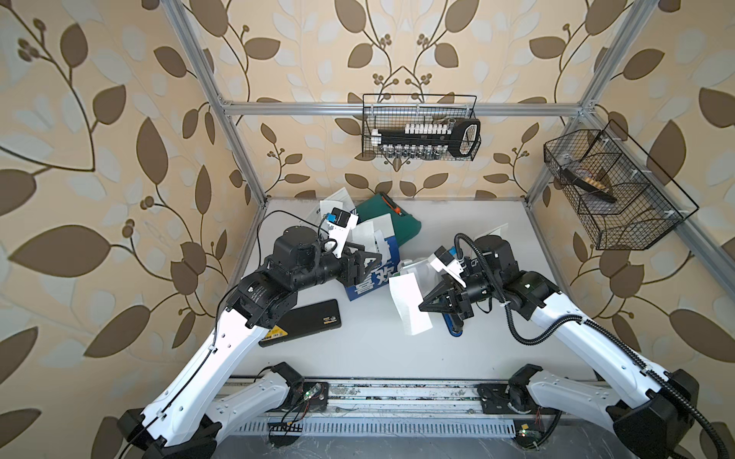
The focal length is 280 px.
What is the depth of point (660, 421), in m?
0.376
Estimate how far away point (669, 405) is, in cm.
38.0
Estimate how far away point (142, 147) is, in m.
0.642
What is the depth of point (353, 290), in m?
0.898
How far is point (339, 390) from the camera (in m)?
0.771
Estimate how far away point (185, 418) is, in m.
0.377
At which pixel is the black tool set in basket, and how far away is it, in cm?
(461, 137), 85.6 cm
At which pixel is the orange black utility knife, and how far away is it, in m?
(384, 196), 1.102 m
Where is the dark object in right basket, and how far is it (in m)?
(603, 195), 0.776 m
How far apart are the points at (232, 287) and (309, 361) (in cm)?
40.9
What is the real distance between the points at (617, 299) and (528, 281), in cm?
51.4
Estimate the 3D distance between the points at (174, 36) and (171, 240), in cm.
55.0
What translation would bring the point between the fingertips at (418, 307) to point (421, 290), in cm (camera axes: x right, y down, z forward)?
0.5, -3.9, -0.8
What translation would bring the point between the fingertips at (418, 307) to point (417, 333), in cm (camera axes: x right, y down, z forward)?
0.0, 6.1, 1.1
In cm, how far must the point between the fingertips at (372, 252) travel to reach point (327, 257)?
12.6
